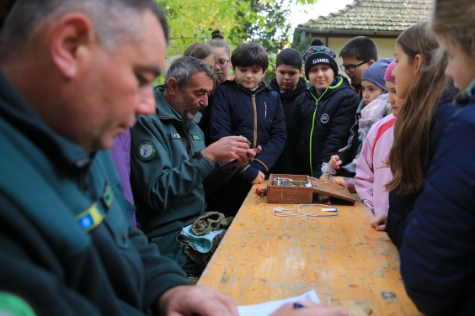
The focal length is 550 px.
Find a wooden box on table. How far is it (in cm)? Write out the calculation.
Position in the image: (302, 190)
Opposite edges: (266, 187), (349, 192)
Apparent size = sqrt((349 - 266)**2 + (192 - 187)**2) = 83 px
Physical size ~ 33.1 cm
Distance from the camera = focal length * physical size / apparent size = 550 * 33.1 / 83 = 219.3 cm
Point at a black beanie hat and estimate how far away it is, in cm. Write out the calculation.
Position in the image: (319, 57)
Opposite edges: (304, 53), (337, 63)
Apparent size = sqrt((337 - 304)**2 + (63 - 53)**2) = 34 px
Physical size ~ 19.4 cm
Distance from the camera = focal length * physical size / apparent size = 550 * 19.4 / 34 = 313.8 cm
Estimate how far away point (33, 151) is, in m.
0.997
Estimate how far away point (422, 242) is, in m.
1.184
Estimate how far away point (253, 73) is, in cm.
294.8
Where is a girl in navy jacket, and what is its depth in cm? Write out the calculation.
Position in the image: (415, 123)
Opposite edges: (398, 246), (425, 23)
Apparent size = sqrt((425 - 398)**2 + (246 - 23)**2) = 225 px
Physical size ~ 65.6 cm
Distance from the camera = focal length * physical size / apparent size = 550 * 65.6 / 225 = 160.4 cm
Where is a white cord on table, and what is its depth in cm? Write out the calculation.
Position in the image: (301, 213)
Opposite edges: (273, 212), (337, 210)
Apparent size = sqrt((337 - 273)**2 + (212 - 210)**2) = 64 px
Physical size ~ 23.7 cm
Distance from the camera = focal length * physical size / apparent size = 550 * 23.7 / 64 = 203.7 cm
